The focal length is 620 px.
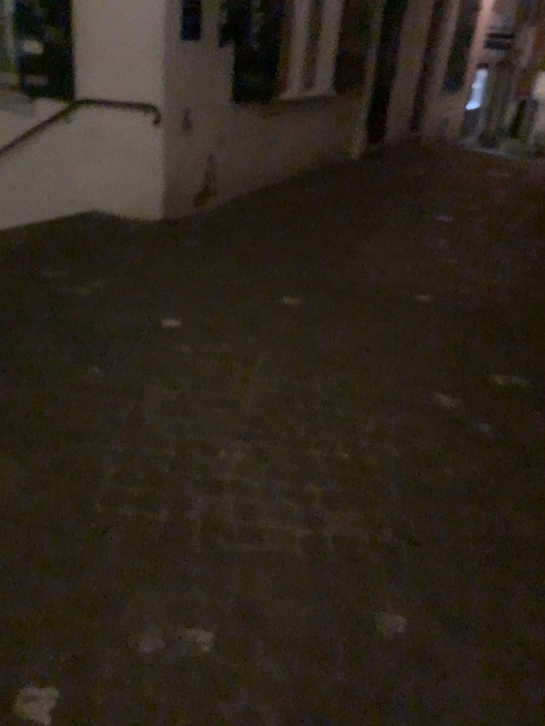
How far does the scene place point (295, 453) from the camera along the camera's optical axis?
2.37 metres

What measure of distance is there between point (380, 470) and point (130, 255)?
2.61 meters

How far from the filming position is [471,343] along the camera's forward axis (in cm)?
352

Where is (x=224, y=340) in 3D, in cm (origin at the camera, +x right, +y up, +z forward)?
(-24, 8, 318)

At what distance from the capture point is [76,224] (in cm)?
485

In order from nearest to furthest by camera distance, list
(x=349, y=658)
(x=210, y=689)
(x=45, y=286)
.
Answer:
1. (x=210, y=689)
2. (x=349, y=658)
3. (x=45, y=286)

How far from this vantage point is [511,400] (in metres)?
2.98

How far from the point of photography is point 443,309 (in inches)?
156

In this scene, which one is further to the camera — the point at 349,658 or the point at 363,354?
the point at 363,354

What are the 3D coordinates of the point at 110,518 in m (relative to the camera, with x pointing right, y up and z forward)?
(-0.51, -0.52, 1.96)

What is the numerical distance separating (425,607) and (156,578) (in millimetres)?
770

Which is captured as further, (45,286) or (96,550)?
(45,286)

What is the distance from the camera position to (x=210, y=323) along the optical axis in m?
3.34

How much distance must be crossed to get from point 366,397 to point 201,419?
0.78 m

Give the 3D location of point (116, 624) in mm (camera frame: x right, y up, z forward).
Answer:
(-403, -699, 1599)

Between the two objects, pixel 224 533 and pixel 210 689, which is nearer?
pixel 210 689

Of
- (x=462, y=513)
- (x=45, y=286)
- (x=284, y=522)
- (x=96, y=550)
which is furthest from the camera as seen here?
(x=45, y=286)

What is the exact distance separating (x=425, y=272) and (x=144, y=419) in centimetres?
285

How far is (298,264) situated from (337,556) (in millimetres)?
2830

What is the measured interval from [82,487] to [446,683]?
1261 mm

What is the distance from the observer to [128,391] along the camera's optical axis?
2.64 metres

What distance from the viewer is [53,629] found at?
157cm

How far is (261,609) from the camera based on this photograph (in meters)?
1.68
